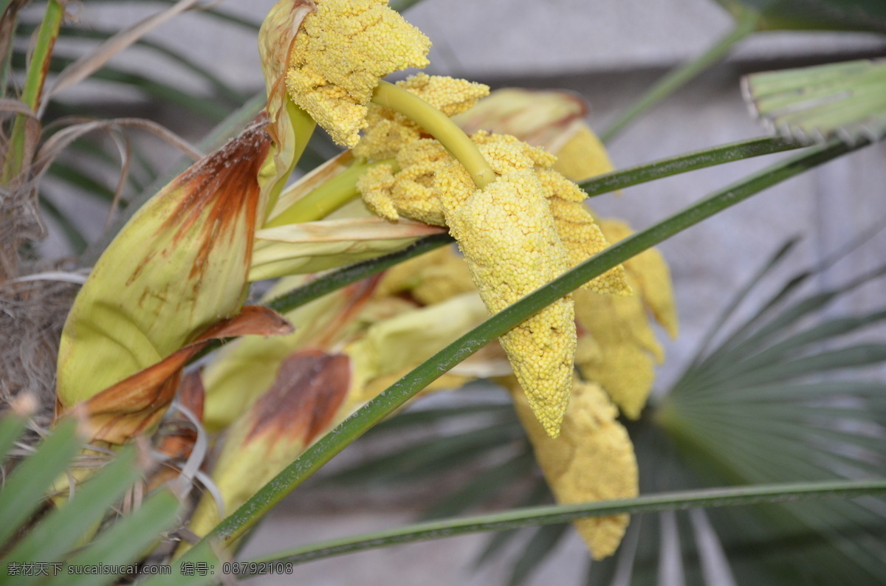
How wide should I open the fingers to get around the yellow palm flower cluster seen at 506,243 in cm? approx. 7 cm
